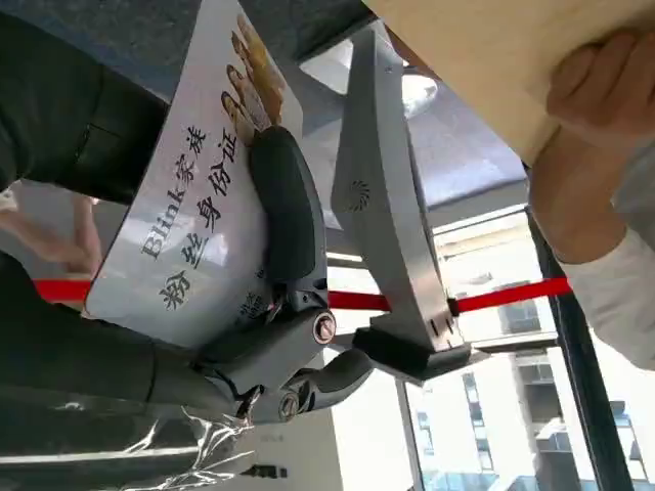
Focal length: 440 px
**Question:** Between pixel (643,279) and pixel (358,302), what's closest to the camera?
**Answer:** pixel (643,279)

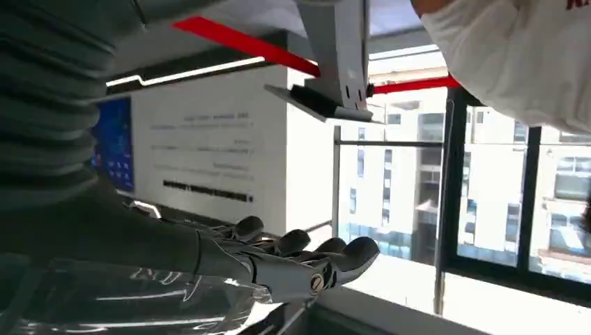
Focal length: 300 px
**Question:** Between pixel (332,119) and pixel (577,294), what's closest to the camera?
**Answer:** pixel (332,119)

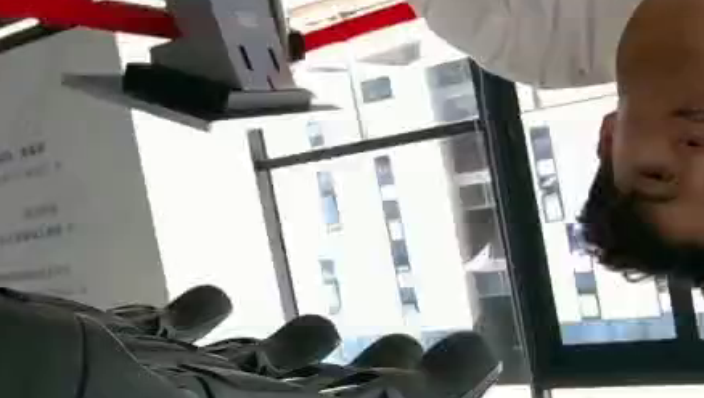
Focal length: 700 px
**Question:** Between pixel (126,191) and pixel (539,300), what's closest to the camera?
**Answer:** pixel (126,191)

